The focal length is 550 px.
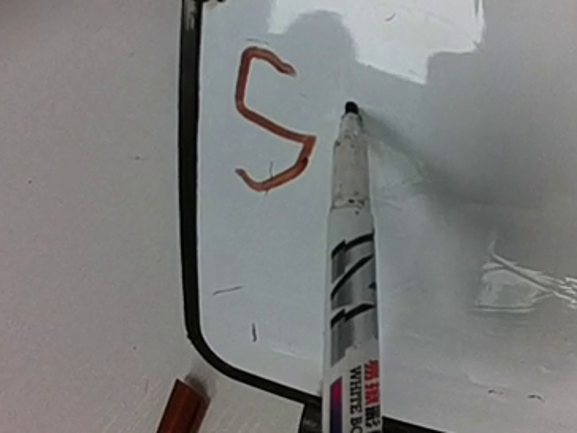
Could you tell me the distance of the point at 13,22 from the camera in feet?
1.144

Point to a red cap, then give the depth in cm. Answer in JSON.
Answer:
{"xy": [175, 429], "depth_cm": 20.7}

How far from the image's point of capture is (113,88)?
29.9 cm

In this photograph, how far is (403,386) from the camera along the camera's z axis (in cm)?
17.3

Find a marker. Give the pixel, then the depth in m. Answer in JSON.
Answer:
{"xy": [349, 286], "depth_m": 0.102}

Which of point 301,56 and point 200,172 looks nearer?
point 301,56

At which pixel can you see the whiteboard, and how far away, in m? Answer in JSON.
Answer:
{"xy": [574, 270], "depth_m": 0.130}

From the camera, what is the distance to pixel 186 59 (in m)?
0.148

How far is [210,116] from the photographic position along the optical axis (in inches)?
6.03

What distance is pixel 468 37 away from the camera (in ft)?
0.383

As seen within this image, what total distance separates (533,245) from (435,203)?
0.028 m

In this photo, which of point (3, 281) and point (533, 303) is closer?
point (533, 303)

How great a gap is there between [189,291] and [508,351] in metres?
0.107

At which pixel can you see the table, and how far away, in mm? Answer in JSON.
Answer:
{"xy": [5, 270], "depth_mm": 265}

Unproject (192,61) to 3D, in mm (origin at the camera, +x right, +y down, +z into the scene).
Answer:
(-27, -43, 147)

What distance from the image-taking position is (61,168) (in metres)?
0.283

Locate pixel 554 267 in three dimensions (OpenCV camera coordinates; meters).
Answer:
(0.070, 0.014, 0.132)

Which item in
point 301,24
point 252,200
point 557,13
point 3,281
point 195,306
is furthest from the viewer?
point 3,281

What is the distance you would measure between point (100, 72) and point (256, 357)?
0.204 metres

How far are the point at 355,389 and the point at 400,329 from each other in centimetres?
7.5

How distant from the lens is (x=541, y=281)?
0.135 m
